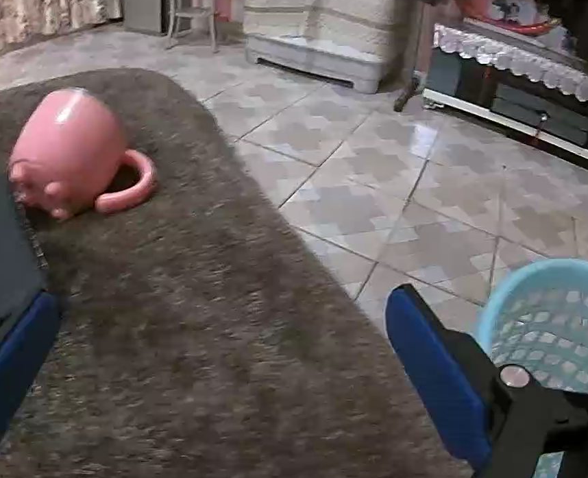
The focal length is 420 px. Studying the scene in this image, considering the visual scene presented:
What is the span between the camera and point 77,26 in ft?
7.485

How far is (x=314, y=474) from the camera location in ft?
0.543

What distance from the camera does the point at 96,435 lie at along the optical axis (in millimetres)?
162

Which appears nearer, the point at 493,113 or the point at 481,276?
the point at 481,276

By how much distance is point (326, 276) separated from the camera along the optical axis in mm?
271

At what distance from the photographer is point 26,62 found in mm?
1856

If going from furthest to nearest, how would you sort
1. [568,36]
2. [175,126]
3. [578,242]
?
[568,36] > [578,242] > [175,126]

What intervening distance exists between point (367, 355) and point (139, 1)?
281.1cm

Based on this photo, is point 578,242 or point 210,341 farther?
point 578,242

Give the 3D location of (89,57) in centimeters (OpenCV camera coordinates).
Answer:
(-111.0, -97.8, 196.3)

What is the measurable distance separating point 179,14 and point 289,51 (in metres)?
0.895

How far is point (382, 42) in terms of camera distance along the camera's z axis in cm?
174.2

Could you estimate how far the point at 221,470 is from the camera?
16.1 cm

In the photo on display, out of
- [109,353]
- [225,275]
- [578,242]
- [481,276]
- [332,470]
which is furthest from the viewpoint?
[578,242]

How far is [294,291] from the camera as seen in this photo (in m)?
0.249

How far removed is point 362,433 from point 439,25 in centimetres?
186.1

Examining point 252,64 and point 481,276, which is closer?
point 481,276

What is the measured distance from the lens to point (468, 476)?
0.561 ft

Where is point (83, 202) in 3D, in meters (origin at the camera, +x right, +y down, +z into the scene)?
(-0.140, -0.021, 0.257)

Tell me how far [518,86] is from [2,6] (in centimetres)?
281.0

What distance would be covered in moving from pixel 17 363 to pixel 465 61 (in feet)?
6.465

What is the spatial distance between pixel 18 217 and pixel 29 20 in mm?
2593

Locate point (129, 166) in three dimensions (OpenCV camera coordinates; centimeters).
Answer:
(-11.9, -5.1, 28.7)
